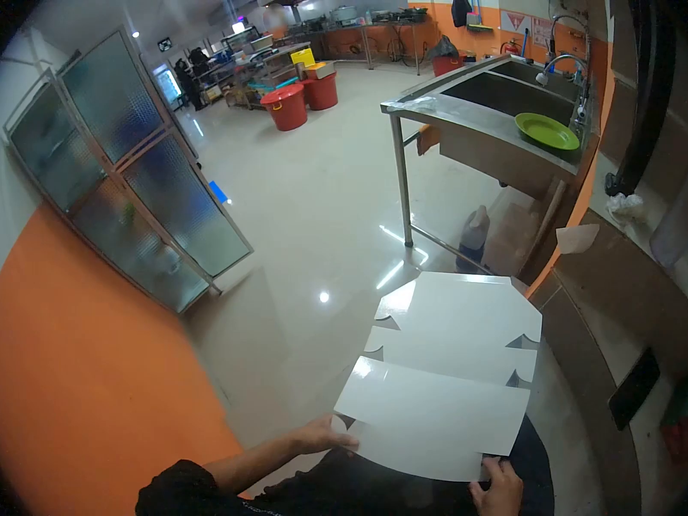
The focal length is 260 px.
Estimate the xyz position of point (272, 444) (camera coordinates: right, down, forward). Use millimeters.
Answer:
(-119, 302, 339)

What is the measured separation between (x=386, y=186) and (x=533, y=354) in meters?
1.836

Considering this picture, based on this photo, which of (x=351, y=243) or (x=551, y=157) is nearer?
(x=551, y=157)

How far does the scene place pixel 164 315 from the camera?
1112 millimetres

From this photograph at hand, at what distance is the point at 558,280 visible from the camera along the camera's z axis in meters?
0.362

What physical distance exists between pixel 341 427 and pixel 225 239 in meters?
1.331

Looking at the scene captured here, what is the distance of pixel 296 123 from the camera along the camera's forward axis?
253.5cm

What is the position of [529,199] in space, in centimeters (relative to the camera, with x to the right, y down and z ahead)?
(122.5, -39.4, 140.3)

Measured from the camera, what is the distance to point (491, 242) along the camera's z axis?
1028 mm

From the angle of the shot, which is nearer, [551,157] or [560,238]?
[560,238]

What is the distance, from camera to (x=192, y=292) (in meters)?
1.412

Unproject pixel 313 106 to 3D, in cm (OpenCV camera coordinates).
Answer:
(-36.4, -178.9, 273.5)

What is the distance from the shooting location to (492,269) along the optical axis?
1058 mm

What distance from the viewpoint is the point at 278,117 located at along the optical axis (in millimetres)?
2524

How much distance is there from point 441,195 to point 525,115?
1137 millimetres

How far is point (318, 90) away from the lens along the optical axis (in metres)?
2.523

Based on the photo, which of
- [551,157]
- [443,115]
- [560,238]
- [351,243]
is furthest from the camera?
[351,243]

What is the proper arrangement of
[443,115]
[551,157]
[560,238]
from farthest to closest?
[443,115] > [551,157] > [560,238]

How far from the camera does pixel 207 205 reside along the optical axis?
1224 mm

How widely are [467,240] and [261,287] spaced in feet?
3.908

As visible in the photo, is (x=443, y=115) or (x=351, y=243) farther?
(x=351, y=243)

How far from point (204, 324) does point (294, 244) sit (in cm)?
76.9

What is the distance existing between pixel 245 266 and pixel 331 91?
2289 millimetres
